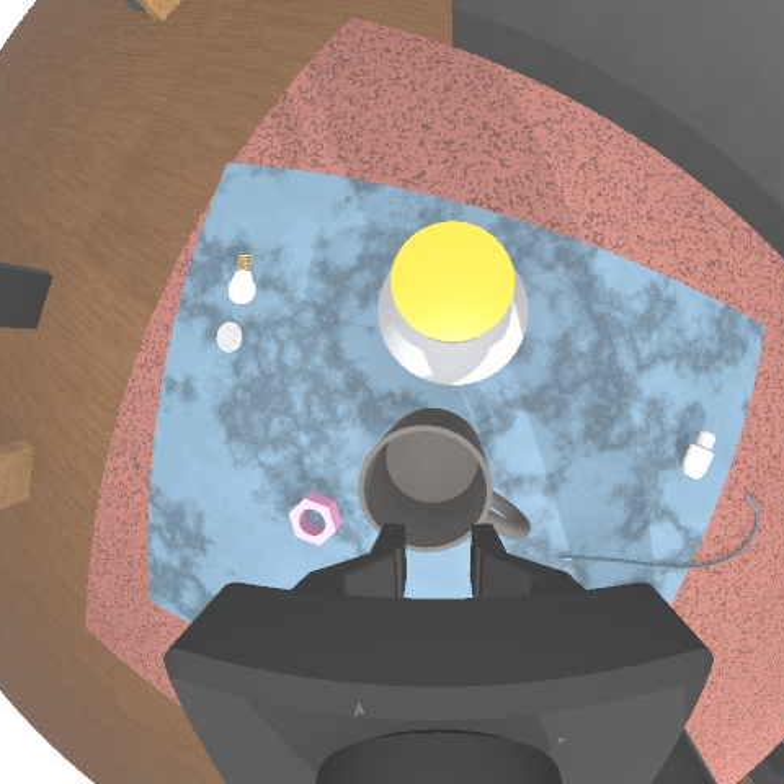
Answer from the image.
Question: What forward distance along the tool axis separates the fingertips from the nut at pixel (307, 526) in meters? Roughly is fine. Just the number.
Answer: 0.13

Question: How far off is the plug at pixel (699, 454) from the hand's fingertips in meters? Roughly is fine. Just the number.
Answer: 0.22

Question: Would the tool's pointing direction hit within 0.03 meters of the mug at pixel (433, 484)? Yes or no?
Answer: Yes.

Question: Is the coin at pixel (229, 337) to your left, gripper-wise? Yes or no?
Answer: Yes.

